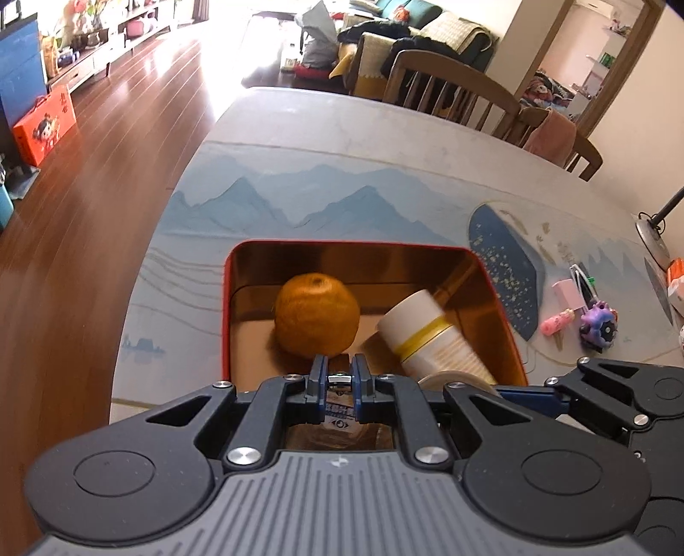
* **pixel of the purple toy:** (599, 326)
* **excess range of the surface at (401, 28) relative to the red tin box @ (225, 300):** 1508 mm
